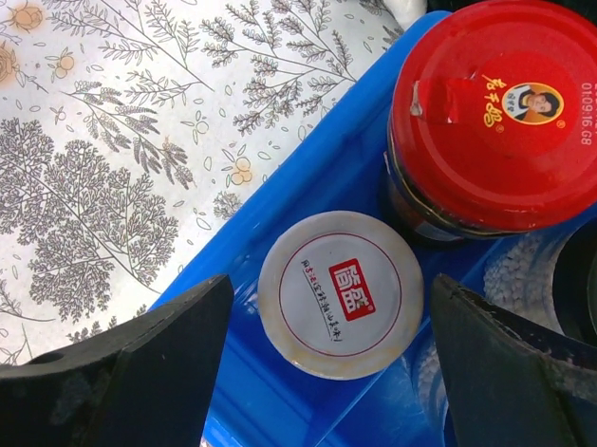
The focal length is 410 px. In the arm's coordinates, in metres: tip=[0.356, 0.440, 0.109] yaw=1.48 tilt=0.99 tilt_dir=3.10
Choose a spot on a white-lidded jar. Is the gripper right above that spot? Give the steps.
White-lidded jar: at (342, 294)
Spot straight below the gripper: (328, 282)
Error right in the picture ≈ 0.005 m
Error up in the picture ≈ -0.005 m
Picture right, in the arm's axes = (cos(yaw), sin(yaw)) = (cos(1.48), sin(1.48)) = (0.091, 0.996)
Picture up, in the arm's axes = (-sin(yaw), cos(yaw)) = (-0.996, 0.091)
Move = error right × picture right + error up × picture up = 0.005 × (0.091, 0.996) + (-0.005) × (-0.996, 0.091) = (0.005, 0.005) m
Goal = tip + move = (0.356, 0.440) + (0.005, 0.005) = (0.361, 0.445) m
Length of the move = √(0.005² + 0.005²) = 0.007 m
Lined up (within 0.02 m)? 0.007 < 0.02, so yes
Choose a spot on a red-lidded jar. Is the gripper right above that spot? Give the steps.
Red-lidded jar: at (513, 114)
Spot straight below the gripper: (328, 282)
Error right in the picture ≈ 0.052 m
Error up in the picture ≈ 0.045 m
Picture right, in the arm's axes = (cos(yaw), sin(yaw)) = (cos(1.48), sin(1.48)) = (0.091, 0.996)
Picture up, in the arm's axes = (-sin(yaw), cos(yaw)) = (-0.996, 0.091)
Move = error right × picture right + error up × picture up = 0.052 × (0.091, 0.996) + 0.045 × (-0.996, 0.091) = (-0.040, 0.056) m
Goal = tip + move = (0.356, 0.440) + (-0.040, 0.056) = (0.316, 0.496) m
Length of the move = √((-0.040)² + 0.056²) = 0.069 m
Lined up (within 0.02 m)? 0.069 ≥ 0.02, so no
